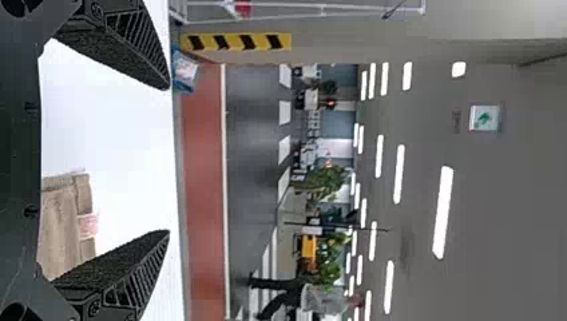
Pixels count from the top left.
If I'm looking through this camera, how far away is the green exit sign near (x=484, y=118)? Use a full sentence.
From the lens, the green exit sign near (x=484, y=118) is about 2674 mm away.

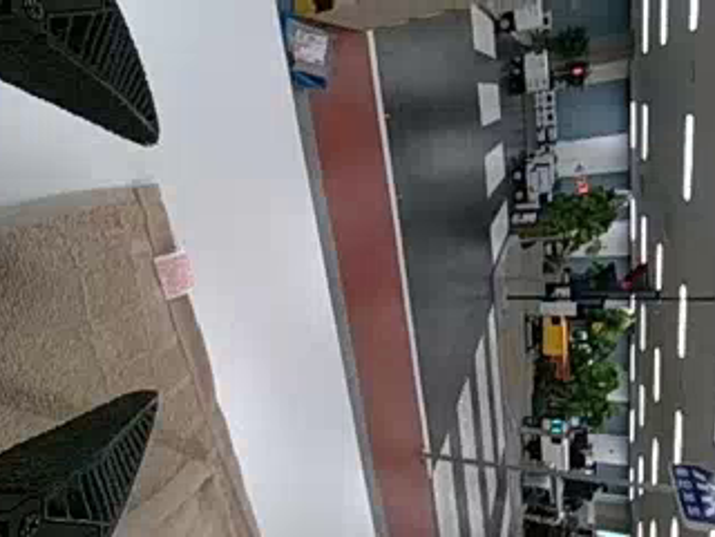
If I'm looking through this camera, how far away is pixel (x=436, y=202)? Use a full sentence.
From the lens, pixel (x=436, y=202) is about 4161 mm away.

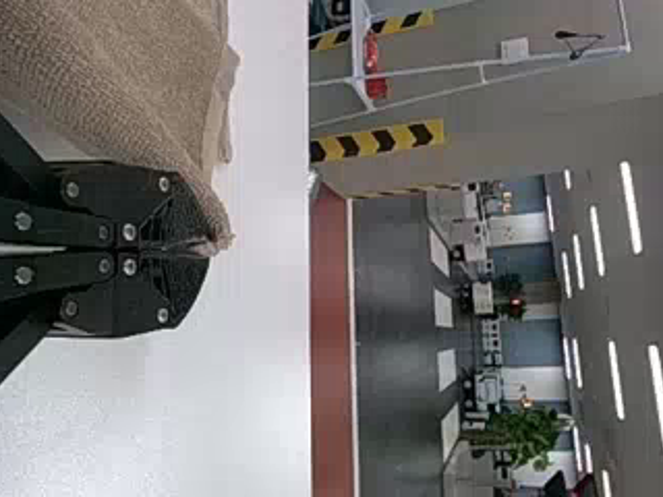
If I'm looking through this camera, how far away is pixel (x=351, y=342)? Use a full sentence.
From the lens, pixel (x=351, y=342) is about 3145 mm away.

